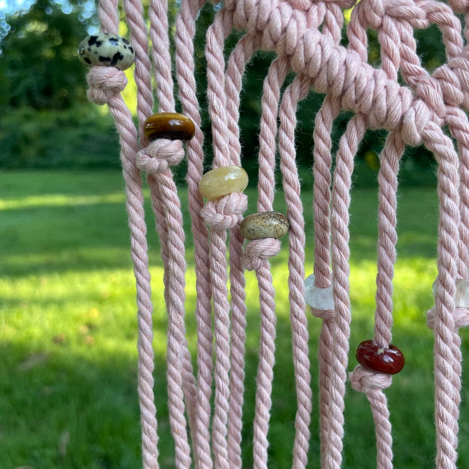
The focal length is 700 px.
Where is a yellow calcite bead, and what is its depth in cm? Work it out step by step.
Pixel: (223, 182)
Opposite edges: (199, 189), (247, 174)
Span in the image = sqrt((247 - 199)^2 + (189 - 174)^2) = 50 px
Actual span: about 1.4 cm
Depth = focal length * actual span / span in the image = 700 * 1.4 / 50 = 19.6 cm
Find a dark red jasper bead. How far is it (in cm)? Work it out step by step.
Pixel: (380, 358)
Opposite edges: (356, 351), (403, 364)
Span in the image = sqrt((403 - 356)^2 + (364 - 351)^2) = 49 px
Actual span: about 1.4 cm
Depth = focal length * actual span / span in the image = 700 * 1.4 / 49 = 20.0 cm
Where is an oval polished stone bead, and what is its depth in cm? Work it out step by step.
Pixel: (106, 51)
Opposite edges: (78, 48), (134, 54)
Span in the image = sqrt((134 - 78)^2 + (54 - 48)^2) = 56 px
Actual span: about 1.5 cm
Depth = focal length * actual span / span in the image = 700 * 1.5 / 56 = 18.8 cm
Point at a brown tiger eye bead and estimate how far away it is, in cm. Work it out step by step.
Pixel: (169, 127)
Opposite edges: (143, 125), (195, 128)
Span in the image = sqrt((195 - 143)^2 + (128 - 125)^2) = 52 px
Actual span: about 1.4 cm
Depth = focal length * actual span / span in the image = 700 * 1.4 / 52 = 18.8 cm
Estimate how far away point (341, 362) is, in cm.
20.1
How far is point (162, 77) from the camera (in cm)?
19.6
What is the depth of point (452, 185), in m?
0.195
